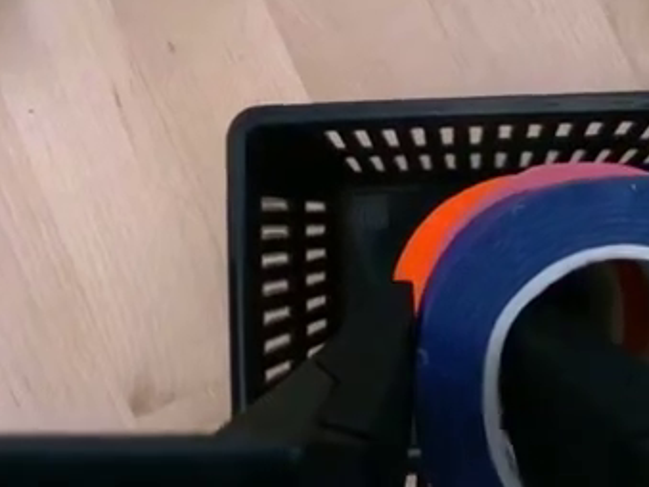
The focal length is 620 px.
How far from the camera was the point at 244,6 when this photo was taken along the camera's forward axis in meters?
0.198

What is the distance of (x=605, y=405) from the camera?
0.063 meters

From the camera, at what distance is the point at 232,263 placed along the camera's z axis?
0.137 m

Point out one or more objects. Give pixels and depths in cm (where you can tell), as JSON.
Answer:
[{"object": "orange roll", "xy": [452, 227]}, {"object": "blue tape roll", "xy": [634, 263]}, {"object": "black basket", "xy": [272, 167], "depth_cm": 14.8}]

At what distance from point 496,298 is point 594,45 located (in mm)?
124

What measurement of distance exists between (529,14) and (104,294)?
0.159 meters

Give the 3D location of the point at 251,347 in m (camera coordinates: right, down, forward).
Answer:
(-0.015, 0.022, 0.138)

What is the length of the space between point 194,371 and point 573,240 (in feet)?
0.478

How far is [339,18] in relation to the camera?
19.1cm

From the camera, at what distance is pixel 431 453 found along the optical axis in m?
0.087

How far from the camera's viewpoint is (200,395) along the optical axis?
20.3 cm

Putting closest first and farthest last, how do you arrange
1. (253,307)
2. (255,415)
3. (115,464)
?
(115,464), (255,415), (253,307)

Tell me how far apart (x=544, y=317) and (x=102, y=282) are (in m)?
0.160

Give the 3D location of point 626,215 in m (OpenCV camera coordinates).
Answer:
(0.044, -0.004, 0.085)

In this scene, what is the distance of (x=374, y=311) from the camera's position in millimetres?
91

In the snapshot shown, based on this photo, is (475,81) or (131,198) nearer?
(475,81)

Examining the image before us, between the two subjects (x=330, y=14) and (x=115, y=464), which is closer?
(x=115, y=464)

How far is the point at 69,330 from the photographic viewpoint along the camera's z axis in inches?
8.36
